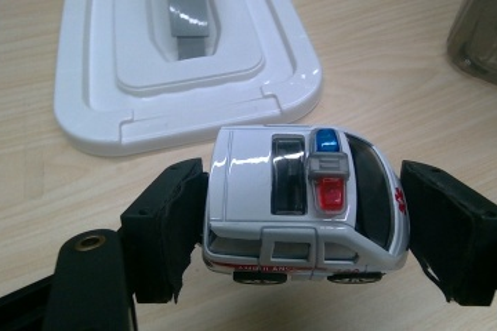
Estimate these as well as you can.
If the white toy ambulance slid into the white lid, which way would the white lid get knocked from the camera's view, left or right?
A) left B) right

A

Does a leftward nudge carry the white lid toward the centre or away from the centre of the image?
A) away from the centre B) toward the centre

A

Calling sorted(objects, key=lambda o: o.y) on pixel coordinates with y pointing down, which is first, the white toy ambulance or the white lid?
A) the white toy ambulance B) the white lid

B

